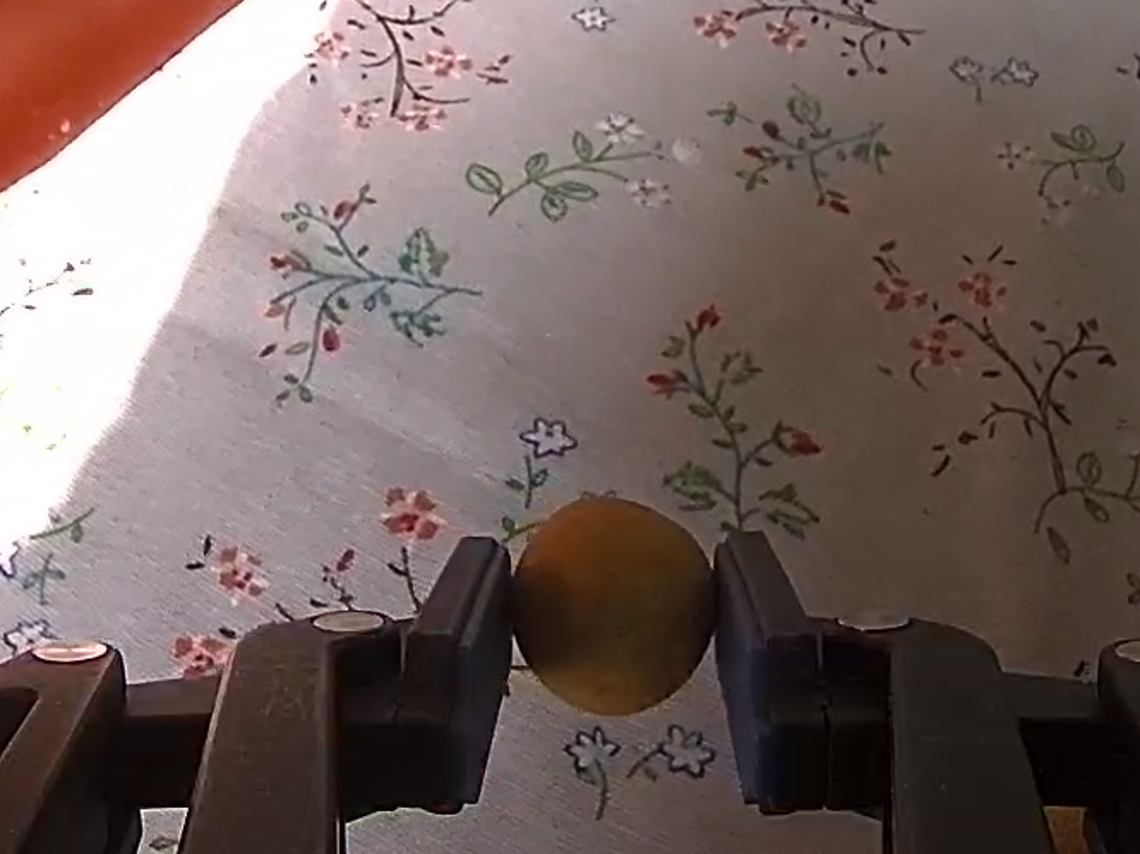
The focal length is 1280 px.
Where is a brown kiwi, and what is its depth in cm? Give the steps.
Pixel: (616, 604)
Edges: (614, 496), (614, 715)
Size in pixels = 715 - 496 = 219 px
Real size ≈ 2.5 cm
Distance = focal length * real size / size in pixels = 1280 * 2.5 / 219 = 14.6 cm
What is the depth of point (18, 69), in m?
0.266
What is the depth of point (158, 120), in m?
0.283
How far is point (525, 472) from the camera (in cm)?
23.2
